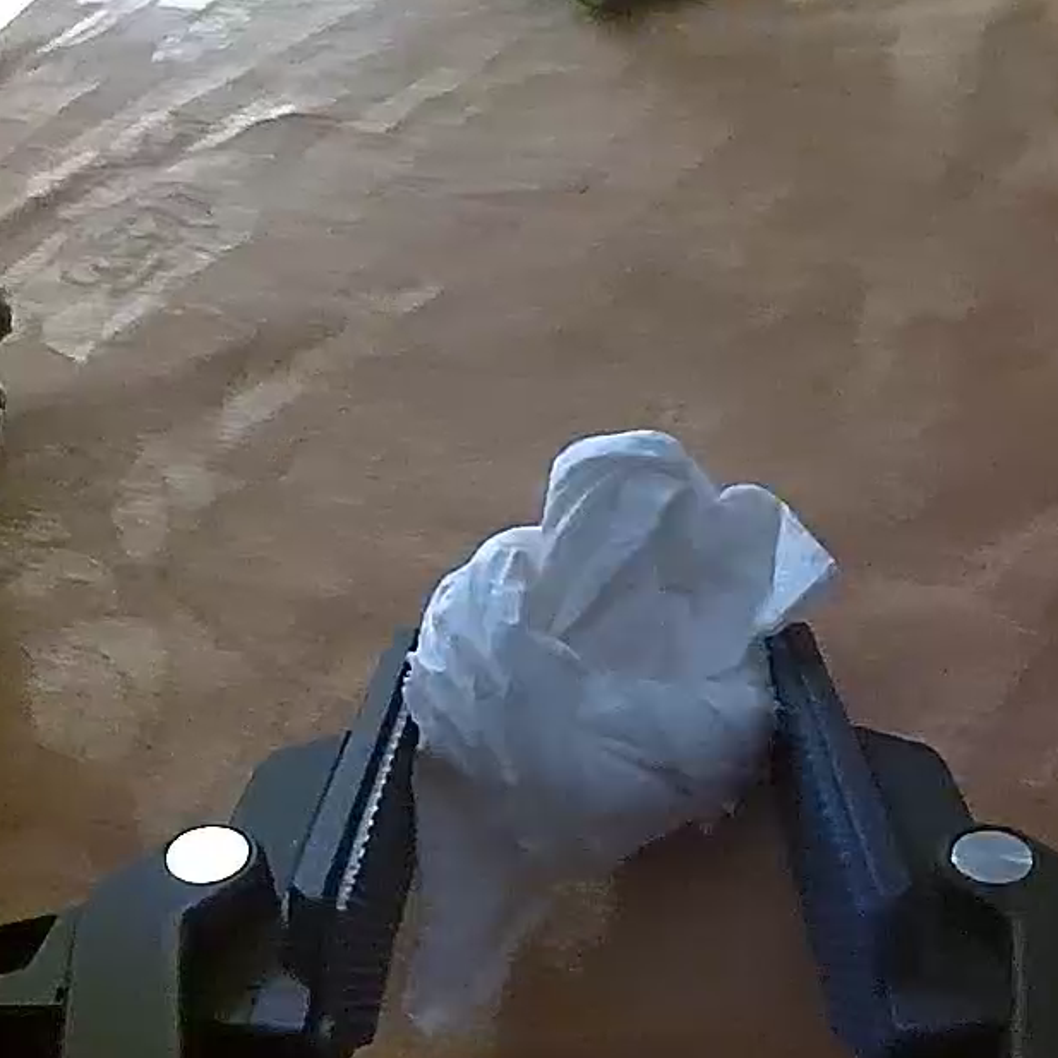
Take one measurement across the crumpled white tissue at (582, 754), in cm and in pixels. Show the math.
Real size ≈ 3.4 cm
Edges: (426, 609), (669, 836)
Size in pixels = √((669 - 426)² + (836 - 609)²) = 333 px
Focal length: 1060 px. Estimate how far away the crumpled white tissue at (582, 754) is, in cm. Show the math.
Distance = focal length · real size / size in pixels = 1060 · 3.4 / 333 = 10.8 cm
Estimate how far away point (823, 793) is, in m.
0.09
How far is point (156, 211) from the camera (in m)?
0.21
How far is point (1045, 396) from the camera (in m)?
0.15
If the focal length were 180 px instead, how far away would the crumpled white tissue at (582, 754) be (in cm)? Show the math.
Distance = focal length · real size / size in pixels = 180 · 3.4 / 333 = 1.8 cm
